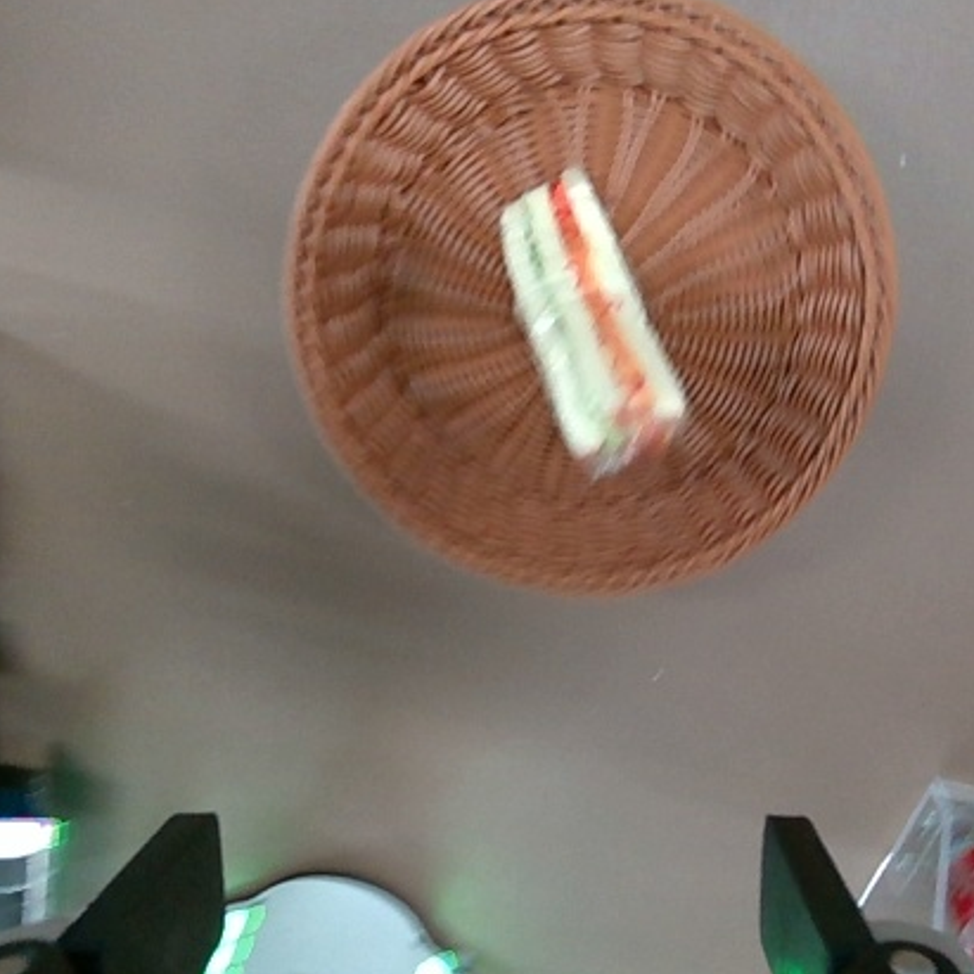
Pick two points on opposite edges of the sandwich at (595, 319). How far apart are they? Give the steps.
Actual size ≈ 5.2 cm
Opposite edges: (531, 347), (640, 300)
Size in the image = √((640 − 531)² + (347 − 300)²) = 119 px
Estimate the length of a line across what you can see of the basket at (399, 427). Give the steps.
Actual size ≈ 28.9 cm
Opposite edges: (287, 285), (894, 285)
Size in the image = 894 − 287 = 607 px
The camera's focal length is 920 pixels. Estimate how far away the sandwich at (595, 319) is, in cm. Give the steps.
Depth = focal length × actual size / size in the image = 920 × 5.2 / 119 = 40.2 cm
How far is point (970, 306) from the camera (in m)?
0.480
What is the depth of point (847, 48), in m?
0.431
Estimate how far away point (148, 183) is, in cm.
47.8
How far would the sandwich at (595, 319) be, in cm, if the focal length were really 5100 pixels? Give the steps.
Depth = focal length × actual size / size in the image = 5100 × 5.2 / 119 = 222.9 cm
